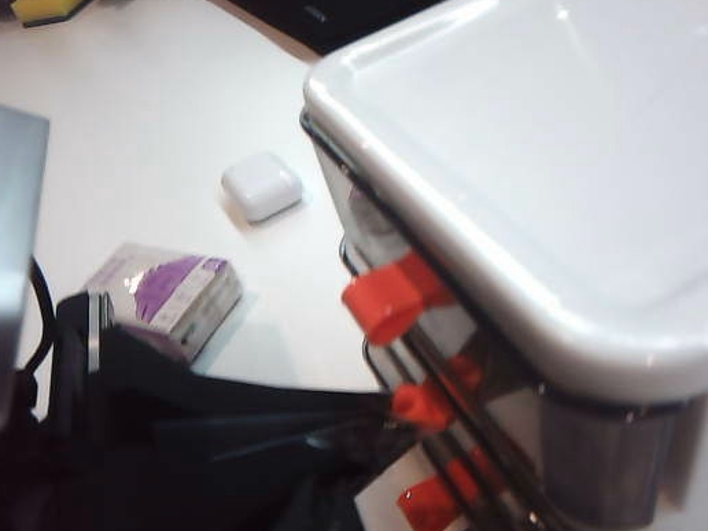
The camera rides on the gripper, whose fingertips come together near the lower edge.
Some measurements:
**Question:** In which direction and by how much should the end effector translate sideways to align with the white pebble-like case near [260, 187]? In millimetres, please.
**Answer:** 76 to the left

**Question:** Project the fingertip-to-white pebble-like case vector onto the approach axis: how long is it? In millimetres, please. Digits only.
**Answer:** 293

**Question:** Sideways adjustment for the napkins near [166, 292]? In millimetres, please.
**Answer:** 107 to the left

**Question:** What's the remaining forward stroke to the napkins? In millimetres, please. Digits only.
**Answer:** 199

